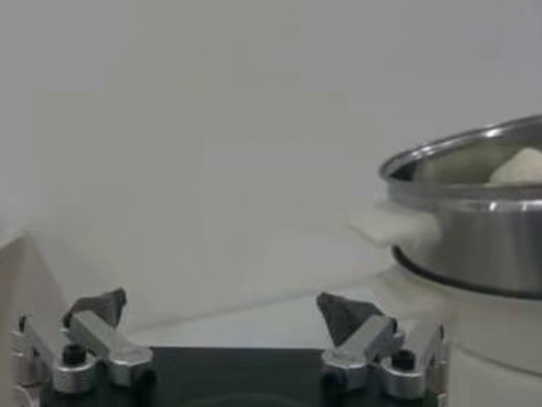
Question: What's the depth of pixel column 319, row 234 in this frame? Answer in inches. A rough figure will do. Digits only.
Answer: 30

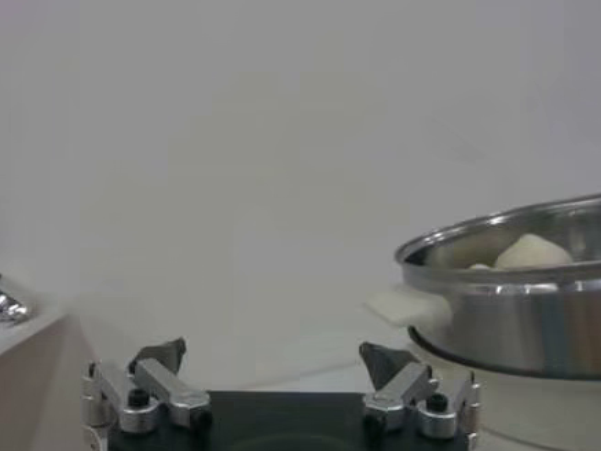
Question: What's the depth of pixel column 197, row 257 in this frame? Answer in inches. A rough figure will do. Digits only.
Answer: 28

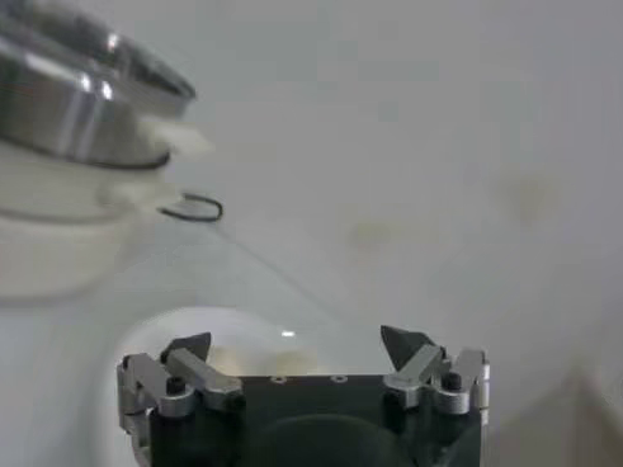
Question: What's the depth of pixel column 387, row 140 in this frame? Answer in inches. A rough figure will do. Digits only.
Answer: 25

